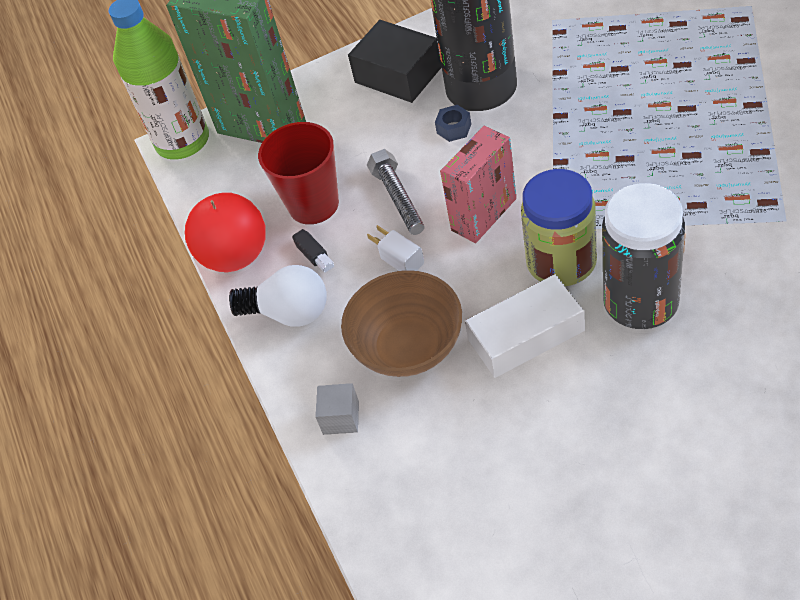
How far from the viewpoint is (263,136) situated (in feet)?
3.87

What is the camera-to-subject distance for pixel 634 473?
0.90 metres

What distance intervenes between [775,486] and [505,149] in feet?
1.23

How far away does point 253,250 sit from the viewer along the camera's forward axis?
41.69 inches

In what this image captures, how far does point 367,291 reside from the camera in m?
1.01

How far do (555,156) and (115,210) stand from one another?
1.31 m

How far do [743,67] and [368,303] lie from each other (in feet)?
1.53

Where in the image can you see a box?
[395,60]

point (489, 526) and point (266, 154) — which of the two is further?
point (266, 154)

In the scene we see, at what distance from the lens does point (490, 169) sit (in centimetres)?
102.1

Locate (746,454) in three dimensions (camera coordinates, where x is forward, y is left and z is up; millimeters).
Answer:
(898, -275, -123)

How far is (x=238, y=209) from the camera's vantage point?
1049 mm

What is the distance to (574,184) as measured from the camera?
3.160 feet

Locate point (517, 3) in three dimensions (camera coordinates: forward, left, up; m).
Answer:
(1.258, -0.131, 0.330)

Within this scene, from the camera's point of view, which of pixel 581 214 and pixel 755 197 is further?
pixel 755 197

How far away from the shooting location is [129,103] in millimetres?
2396

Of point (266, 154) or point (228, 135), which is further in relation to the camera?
point (228, 135)

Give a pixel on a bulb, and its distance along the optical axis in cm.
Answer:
(283, 297), 100.0 cm

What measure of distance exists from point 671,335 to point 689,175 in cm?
18.5
